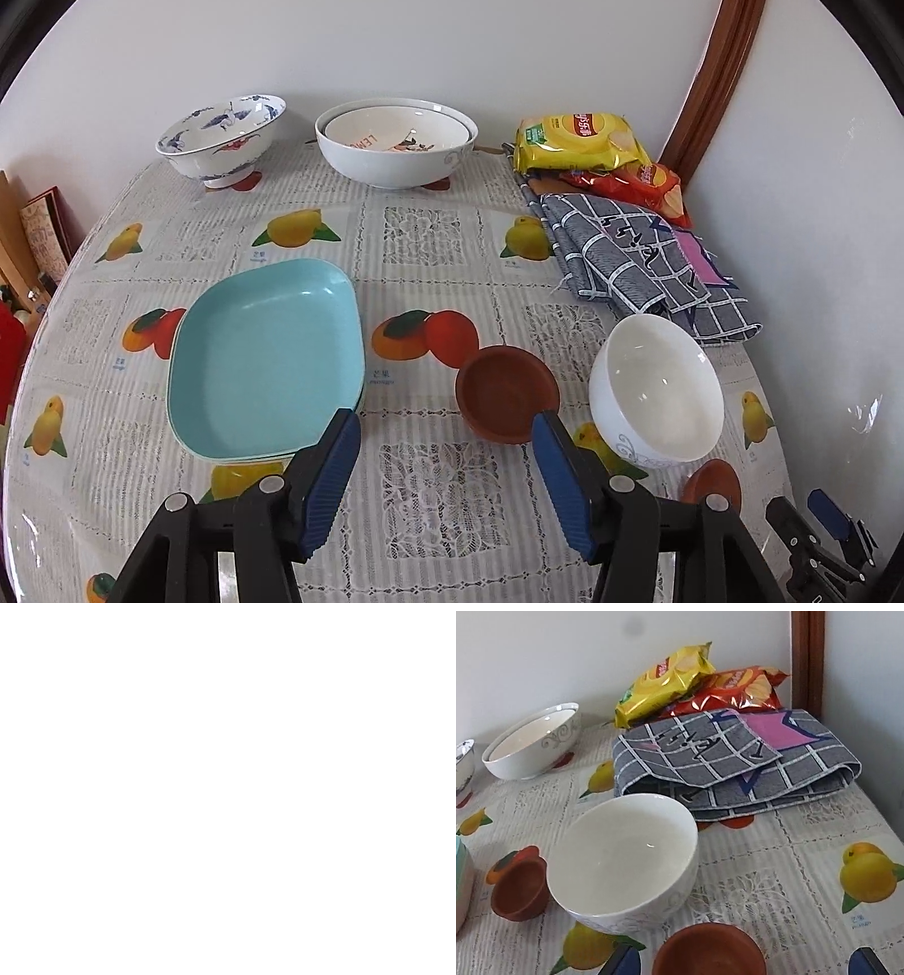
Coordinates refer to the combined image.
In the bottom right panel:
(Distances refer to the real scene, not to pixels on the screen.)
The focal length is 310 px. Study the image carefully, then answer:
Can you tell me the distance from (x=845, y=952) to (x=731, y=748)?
0.26 m

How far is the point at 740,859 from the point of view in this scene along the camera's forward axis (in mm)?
266

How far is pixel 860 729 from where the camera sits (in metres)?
0.48

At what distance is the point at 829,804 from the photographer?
0.30 m

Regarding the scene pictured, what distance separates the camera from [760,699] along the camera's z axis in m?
0.42

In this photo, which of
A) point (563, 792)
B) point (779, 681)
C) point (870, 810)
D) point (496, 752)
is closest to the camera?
point (870, 810)

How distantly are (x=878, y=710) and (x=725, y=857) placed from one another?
1.183 ft

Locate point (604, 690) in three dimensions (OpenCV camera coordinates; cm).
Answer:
(-15.9, -21.3, 60.6)

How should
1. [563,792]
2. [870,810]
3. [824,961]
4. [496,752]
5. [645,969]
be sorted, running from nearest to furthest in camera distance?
[824,961] < [645,969] < [870,810] < [563,792] < [496,752]

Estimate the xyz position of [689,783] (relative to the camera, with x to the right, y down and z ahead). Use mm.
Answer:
(9, -10, 312)

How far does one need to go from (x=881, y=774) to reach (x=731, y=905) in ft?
1.23

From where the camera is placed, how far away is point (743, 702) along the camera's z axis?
0.43 metres

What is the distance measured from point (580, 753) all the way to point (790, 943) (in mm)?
447

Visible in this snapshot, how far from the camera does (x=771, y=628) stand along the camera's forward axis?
1.853 feet

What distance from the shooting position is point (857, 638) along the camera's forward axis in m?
0.42

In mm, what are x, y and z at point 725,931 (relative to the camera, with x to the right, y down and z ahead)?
(28, 87, 181)

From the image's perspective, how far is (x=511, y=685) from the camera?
22.11 inches

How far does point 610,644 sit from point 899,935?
0.63 meters

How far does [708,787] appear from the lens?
0.33 m

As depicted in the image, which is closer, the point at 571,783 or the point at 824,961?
the point at 824,961

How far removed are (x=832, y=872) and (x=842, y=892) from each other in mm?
22

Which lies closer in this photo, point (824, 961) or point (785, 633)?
point (824, 961)

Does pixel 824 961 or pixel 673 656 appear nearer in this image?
pixel 824 961
